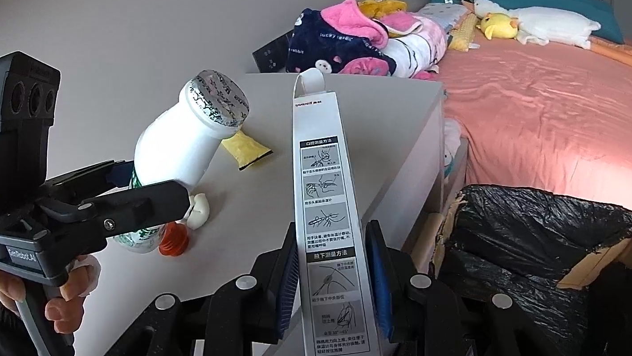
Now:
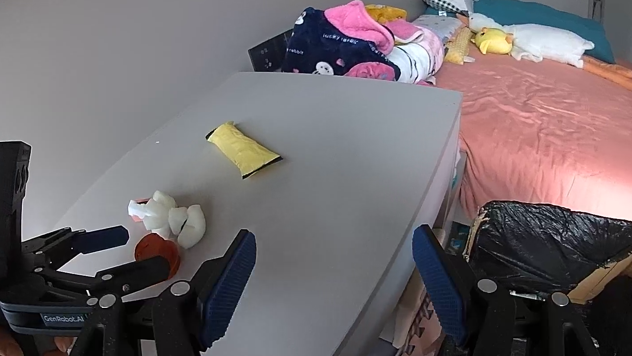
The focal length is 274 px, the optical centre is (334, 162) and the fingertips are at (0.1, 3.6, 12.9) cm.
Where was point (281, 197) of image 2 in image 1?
[270, 185]
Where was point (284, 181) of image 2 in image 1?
[274, 172]
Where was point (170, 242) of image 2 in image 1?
[181, 224]
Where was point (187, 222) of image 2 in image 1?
[195, 208]
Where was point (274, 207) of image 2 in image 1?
[264, 193]
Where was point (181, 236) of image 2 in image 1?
[190, 219]
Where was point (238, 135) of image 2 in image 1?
[238, 134]
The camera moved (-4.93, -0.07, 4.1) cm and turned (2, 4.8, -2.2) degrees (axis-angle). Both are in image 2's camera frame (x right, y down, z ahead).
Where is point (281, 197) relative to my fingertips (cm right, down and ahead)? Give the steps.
Match in image 1: (270, 185)
Lens distortion: small
With the camera's turn undone = (270, 185) rotated by (-2, -4.8, 2.2) degrees = (244, 192)
Shift in x = 244 - 281 = -37 px
Pixels from centre = 244 - 334 = -90 px
Depth = (focal length · move right - pixels from centre · move ahead) / shift = (274 · (-4.93) - (-90) · 4.1) / (-37) = (-1350.82 - (-369)) / (-37) = -981.82 / (-37) = 26.5 cm
Right of the camera ≈ -5.3 cm
Down from the camera ≈ 3.4 cm
From the fingertips = (right, down, depth) - fingertips = (-5.3, 3.4, 26.5) - (0.1, 3.6, 12.9) = (-5.4, -0.2, 13.6) cm
If I closed now, would that point be between the fingertips? no
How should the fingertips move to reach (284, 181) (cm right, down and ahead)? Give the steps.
Match in image 1: (274, 172)
Lens distortion: small
With the camera's turn undone = (274, 172) rotated by (-2, -4.8, 2.2) degrees = (249, 179)
Shift in x = 249 - 284 = -35 px
Pixels from centre = 249 - 334 = -85 px
Depth = (focal length · move right - pixels from centre · move ahead) / shift = (274 · (-4.93) - (-85) · 4.1) / (-35) = (-1350.82 - (-348.5)) / (-35) = -1002.32 / (-35) = 28.6 cm
Right of the camera = (x - centre x) · depth / focal length = (284 - 334) · 28.6 / 274 = -5.2 cm
Down from the camera = (y - centre y) · depth / focal length = (181 - 162) · 28.6 / 274 = 2.0 cm
From the fingertips = (right, down, depth) - fingertips = (-5.2, 2.0, 28.6) - (0.1, 3.6, 12.9) = (-5.3, -1.6, 15.7) cm
If I closed now, would that point be between the fingertips? no
